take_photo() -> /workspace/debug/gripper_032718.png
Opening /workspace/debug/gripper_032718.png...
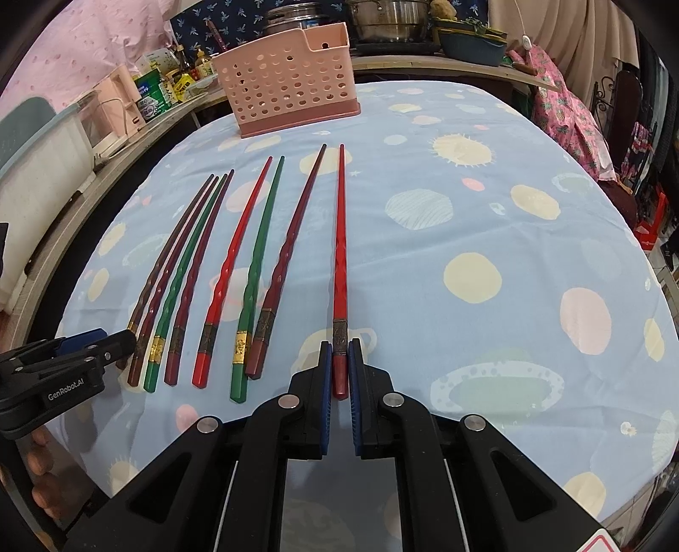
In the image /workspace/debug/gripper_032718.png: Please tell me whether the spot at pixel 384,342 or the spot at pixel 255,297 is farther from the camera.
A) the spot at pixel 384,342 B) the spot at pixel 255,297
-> B
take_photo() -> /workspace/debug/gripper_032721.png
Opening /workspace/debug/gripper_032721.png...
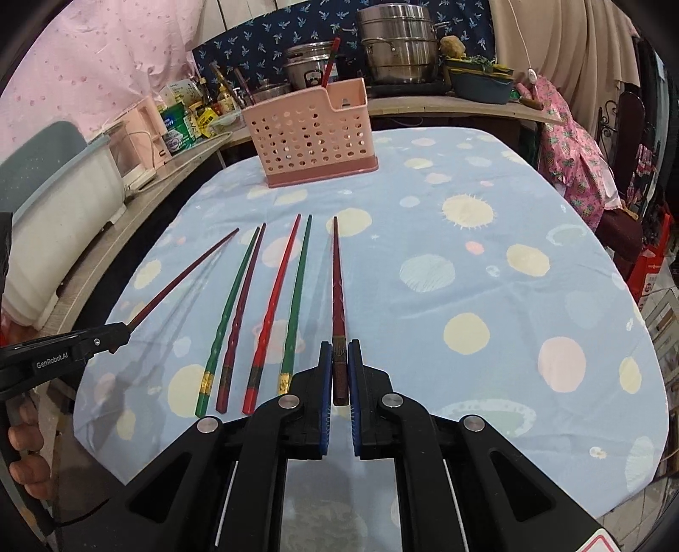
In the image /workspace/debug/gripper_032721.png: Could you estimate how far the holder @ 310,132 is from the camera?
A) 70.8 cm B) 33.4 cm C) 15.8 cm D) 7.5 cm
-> B
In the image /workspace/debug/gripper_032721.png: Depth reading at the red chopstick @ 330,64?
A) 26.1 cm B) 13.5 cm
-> A
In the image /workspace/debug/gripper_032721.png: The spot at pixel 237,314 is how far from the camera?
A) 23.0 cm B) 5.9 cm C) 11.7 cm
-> A
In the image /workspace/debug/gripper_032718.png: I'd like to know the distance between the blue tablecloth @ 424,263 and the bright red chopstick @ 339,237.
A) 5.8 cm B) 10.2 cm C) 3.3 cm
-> A
